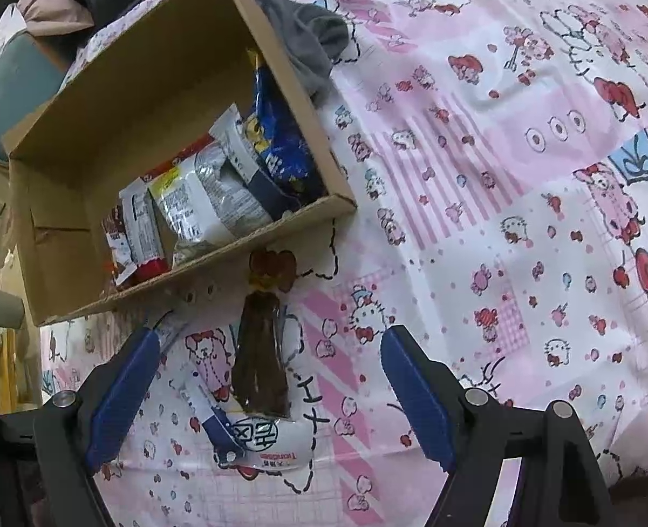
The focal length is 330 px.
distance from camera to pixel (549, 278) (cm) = 17.3
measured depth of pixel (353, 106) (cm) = 25.6
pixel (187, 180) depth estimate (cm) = 21.3
